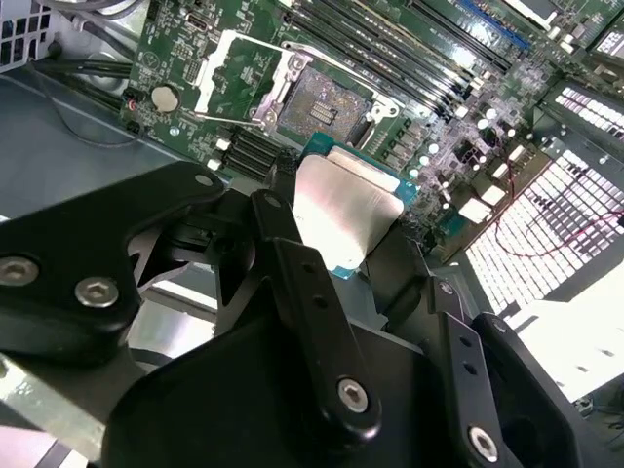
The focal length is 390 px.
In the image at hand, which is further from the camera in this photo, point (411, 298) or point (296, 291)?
point (411, 298)

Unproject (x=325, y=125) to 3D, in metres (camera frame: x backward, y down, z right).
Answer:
(-0.309, -0.085, 0.012)

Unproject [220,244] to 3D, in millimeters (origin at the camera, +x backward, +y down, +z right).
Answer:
(-104, 3, -24)

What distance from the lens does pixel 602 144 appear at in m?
0.25

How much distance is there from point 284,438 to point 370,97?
0.917 feet

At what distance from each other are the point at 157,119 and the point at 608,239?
1.075 ft

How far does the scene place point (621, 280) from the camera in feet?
0.69

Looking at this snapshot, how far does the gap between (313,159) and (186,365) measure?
0.09m

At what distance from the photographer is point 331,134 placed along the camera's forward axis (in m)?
0.31

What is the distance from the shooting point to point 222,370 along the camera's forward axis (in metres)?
0.06

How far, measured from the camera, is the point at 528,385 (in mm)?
93

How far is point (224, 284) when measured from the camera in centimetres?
10.6

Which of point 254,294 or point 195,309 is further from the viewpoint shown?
point 195,309

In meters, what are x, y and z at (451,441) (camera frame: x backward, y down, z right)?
(-0.065, 0.035, 0.024)

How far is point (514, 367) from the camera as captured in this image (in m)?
0.10

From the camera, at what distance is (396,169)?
33.4cm

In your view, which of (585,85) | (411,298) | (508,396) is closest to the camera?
(508,396)

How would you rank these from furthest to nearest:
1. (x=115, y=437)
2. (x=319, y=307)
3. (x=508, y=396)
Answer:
(x=508, y=396)
(x=319, y=307)
(x=115, y=437)

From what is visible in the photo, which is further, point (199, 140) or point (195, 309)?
point (199, 140)

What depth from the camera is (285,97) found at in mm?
297

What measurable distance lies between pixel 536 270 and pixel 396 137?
0.474 ft

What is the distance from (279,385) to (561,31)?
0.26m
